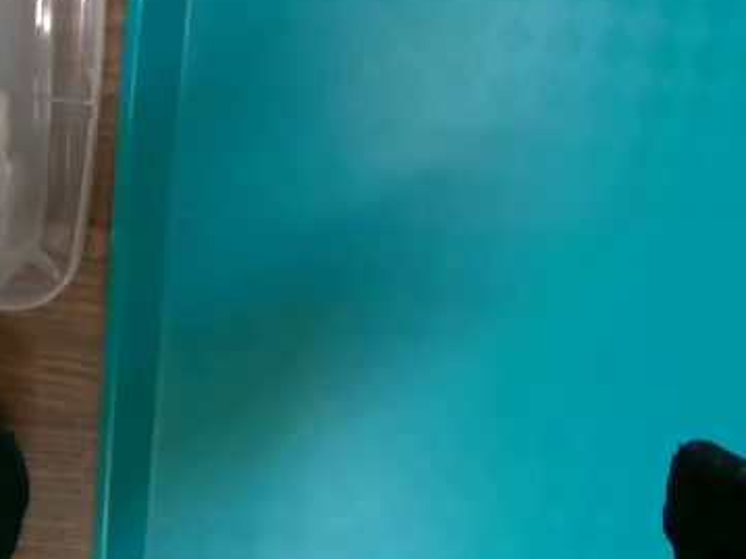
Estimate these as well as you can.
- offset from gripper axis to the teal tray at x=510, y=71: 6 centimeters to the right, 2 centimeters up
